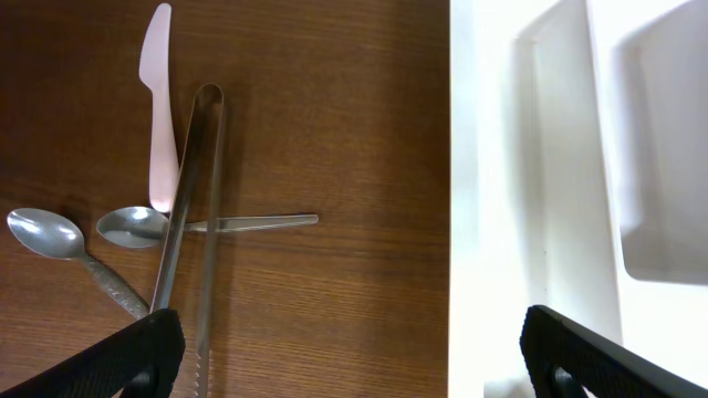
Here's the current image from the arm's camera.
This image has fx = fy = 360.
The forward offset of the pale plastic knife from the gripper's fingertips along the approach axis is two hundred thirty-four millimetres.
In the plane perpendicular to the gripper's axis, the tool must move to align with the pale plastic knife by one hundred fifty-six millimetres to the left and fifty-nine millimetres up.
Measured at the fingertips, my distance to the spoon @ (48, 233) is two hundred thirty-four millimetres.
